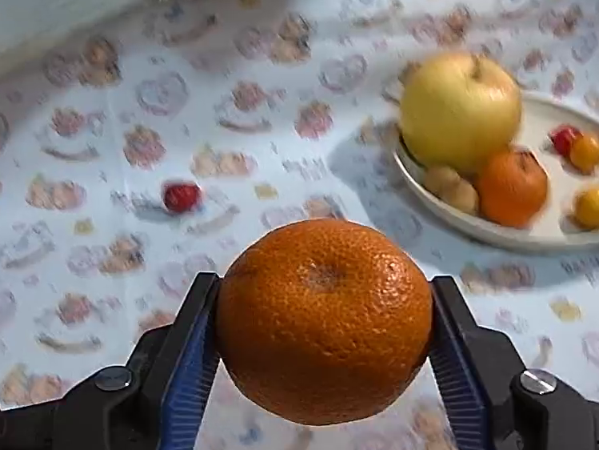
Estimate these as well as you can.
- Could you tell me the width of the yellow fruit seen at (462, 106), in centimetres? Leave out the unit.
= 8.3
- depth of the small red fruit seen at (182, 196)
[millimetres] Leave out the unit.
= 314
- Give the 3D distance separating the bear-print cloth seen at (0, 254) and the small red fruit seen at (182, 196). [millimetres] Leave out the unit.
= 142
